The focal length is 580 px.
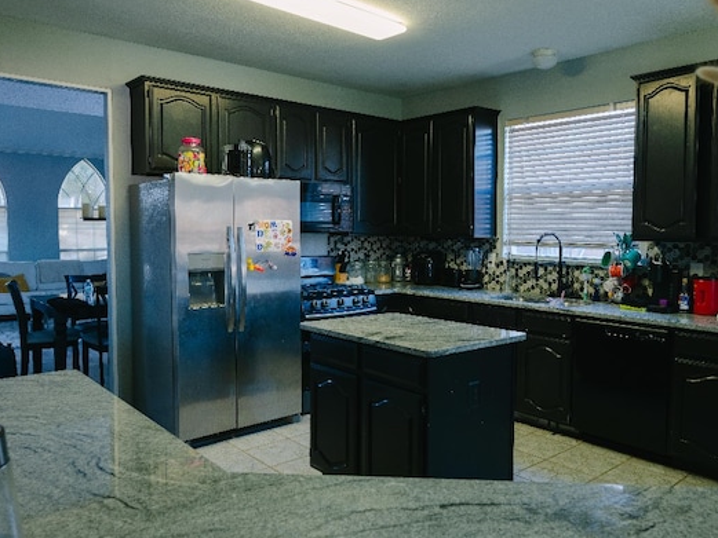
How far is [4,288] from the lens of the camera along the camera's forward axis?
9.26 meters

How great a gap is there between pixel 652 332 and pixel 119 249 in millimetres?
3612

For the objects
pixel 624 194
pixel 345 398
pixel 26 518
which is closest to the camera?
pixel 26 518

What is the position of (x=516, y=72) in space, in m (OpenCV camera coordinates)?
(1.34, -1.68, 4.89)

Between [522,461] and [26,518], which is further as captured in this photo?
[522,461]

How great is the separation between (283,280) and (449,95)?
2.58 meters

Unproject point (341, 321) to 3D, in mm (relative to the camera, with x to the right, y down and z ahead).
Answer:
(-96, 286, 3208)

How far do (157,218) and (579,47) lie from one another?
3.21 m

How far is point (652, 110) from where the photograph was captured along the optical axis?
3668mm

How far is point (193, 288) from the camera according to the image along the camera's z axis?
396 centimetres

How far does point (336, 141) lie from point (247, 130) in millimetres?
868

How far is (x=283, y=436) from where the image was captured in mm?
4079

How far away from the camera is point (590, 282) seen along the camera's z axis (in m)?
4.37

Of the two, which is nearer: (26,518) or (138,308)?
(26,518)

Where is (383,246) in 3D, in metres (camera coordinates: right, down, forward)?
(0.25, -0.22, 5.92)

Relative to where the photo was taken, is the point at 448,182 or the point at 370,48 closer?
the point at 370,48

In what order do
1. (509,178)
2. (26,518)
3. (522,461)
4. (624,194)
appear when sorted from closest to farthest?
(26,518) → (522,461) → (624,194) → (509,178)

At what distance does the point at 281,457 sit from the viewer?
368 cm

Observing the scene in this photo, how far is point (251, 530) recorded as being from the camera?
963mm

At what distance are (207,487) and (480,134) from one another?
4304mm

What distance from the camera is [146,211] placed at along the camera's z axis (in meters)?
4.02

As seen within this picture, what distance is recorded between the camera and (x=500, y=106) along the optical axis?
5.05 meters

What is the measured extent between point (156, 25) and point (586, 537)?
400 centimetres
